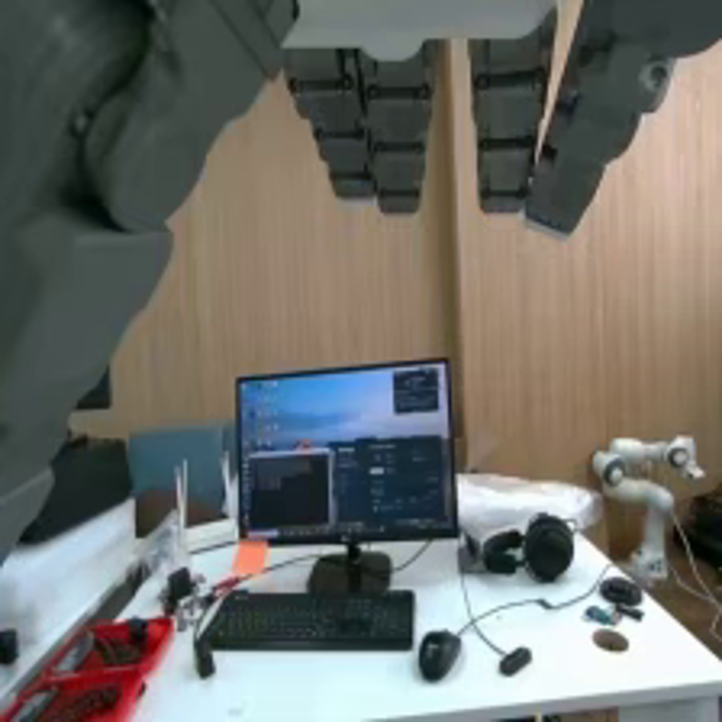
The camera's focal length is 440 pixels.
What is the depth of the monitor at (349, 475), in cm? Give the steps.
Actual span ≈ 52.2 cm
Edge pixels: (244, 483), (453, 469)
Apparent span = √((453 − 244)² + (483 − 469)²) = 209 px
Depth = focal length × actual span / apparent span = 440 × 52.2 / 209 = 109.9 cm
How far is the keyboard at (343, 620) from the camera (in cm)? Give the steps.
Actual span ≈ 43.5 cm
Edge pixels: (214, 620), (414, 620)
Apparent span = 414 − 214 = 200 px
Depth = focal length × actual span / apparent span = 440 × 43.5 / 200 = 95.7 cm
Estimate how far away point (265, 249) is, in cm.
287.0
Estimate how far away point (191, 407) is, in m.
2.902
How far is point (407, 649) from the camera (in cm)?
84.3
